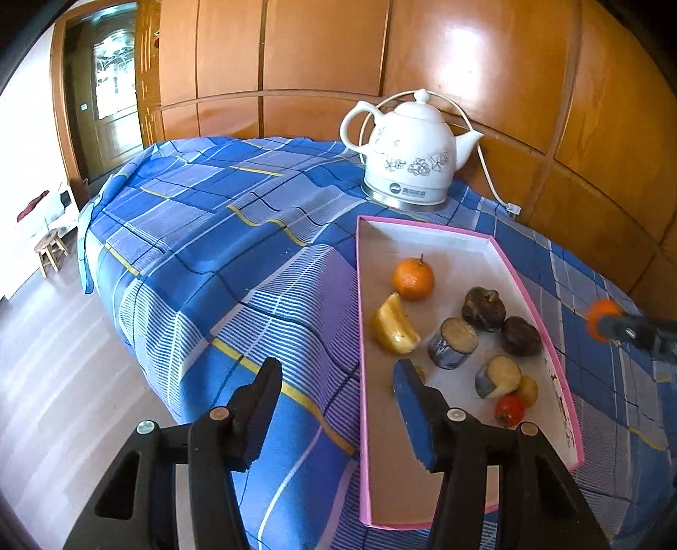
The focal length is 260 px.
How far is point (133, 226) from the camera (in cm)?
31.8
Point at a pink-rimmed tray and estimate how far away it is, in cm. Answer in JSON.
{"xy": [398, 493], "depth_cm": 12.6}
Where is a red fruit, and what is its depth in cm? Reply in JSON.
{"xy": [508, 411], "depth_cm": 14.6}
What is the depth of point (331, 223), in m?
0.317
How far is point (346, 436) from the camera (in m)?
0.155
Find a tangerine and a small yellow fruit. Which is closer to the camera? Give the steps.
Tangerine: pixel (412, 276), depth ≈ 22.5 cm
Small yellow fruit: pixel (393, 331), depth ≈ 19.0 cm
Depths: 19.0 < 22.5
Closer: small yellow fruit
